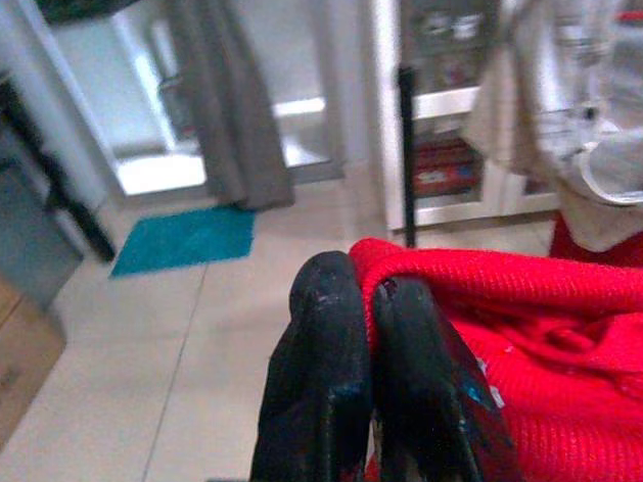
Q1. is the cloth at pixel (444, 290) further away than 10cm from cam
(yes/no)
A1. no

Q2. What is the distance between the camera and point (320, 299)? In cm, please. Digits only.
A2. 6.9

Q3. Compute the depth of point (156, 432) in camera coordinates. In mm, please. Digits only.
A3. 949

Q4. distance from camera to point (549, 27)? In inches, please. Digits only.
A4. 22.6

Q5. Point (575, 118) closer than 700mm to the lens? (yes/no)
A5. yes

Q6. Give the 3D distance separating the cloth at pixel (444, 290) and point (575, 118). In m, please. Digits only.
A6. 0.616

